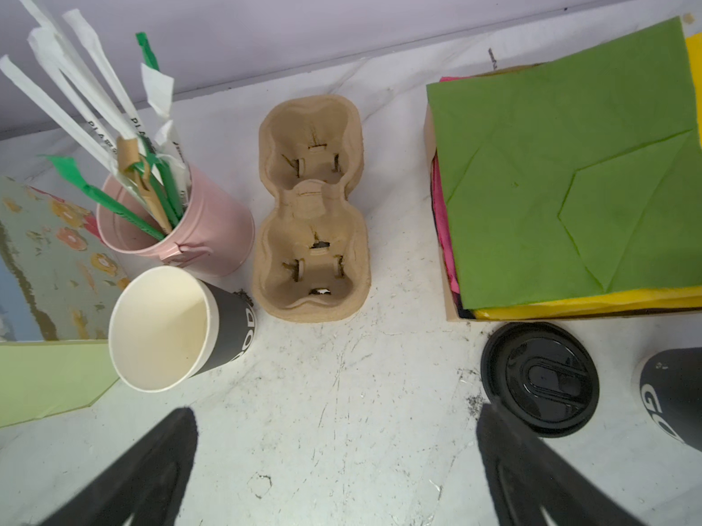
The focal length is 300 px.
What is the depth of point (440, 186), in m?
0.28
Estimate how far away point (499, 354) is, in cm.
26.4
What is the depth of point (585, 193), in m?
0.25
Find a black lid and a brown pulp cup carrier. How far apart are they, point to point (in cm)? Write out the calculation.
Black lid: at (540, 374), depth ≈ 25.2 cm
Brown pulp cup carrier: at (313, 269), depth ≈ 30.7 cm
Offset in the image plane ≈ 20.9 cm
Depth offset = 30.7 - 25.2 = 5.5 cm
Distance = sqrt(offset in the image plane^2 + depth offset^2) = sqrt(20.9^2 + 5.5^2) = 21.6 cm
